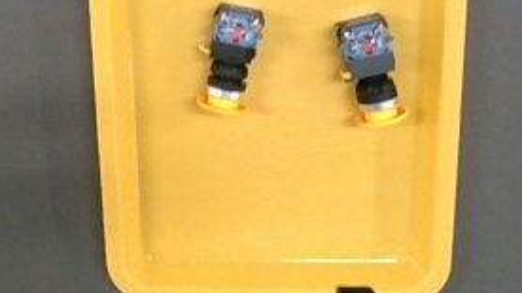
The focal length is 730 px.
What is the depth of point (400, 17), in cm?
54.0
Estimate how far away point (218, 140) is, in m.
0.576
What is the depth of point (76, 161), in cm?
59.4
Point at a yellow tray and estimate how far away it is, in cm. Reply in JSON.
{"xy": [282, 203], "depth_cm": 58.4}
